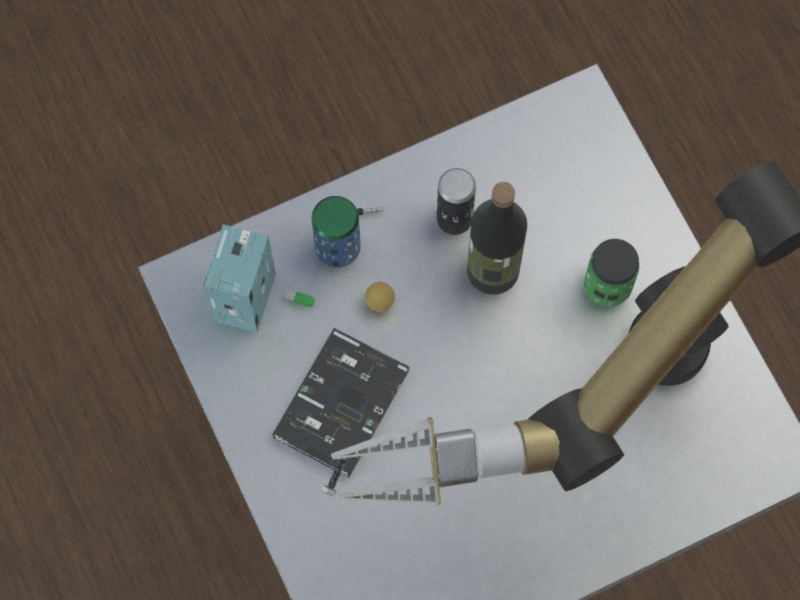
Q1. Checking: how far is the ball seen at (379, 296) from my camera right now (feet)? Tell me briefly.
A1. I'd estimate 8.8 feet.

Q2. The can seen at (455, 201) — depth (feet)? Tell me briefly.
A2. I'd say 8.7 feet.

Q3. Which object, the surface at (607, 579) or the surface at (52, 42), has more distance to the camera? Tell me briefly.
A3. I'd go with the surface at (52, 42).

